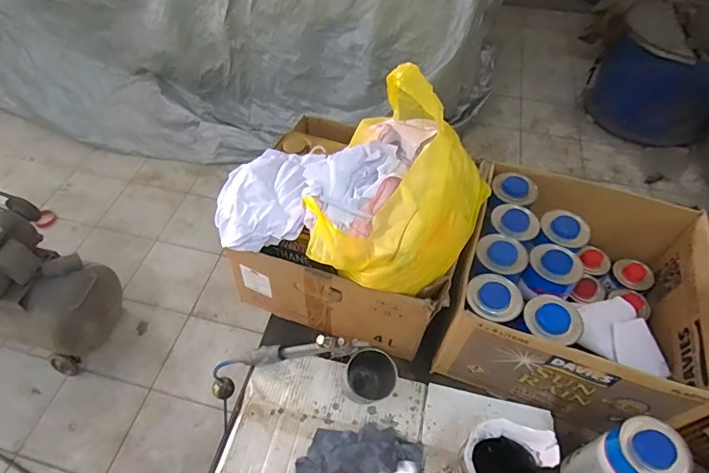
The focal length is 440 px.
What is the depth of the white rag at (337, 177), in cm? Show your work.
Opposite edges: (214, 215), (397, 162)
Real size ≈ 30.4 cm
Size in the image = sqrt((397 - 214)^2 + (215 - 162)^2) = 191 px
Distance from the camera = focal length * real size / size in the image = 440 * 30.4 / 191 = 70.0 cm
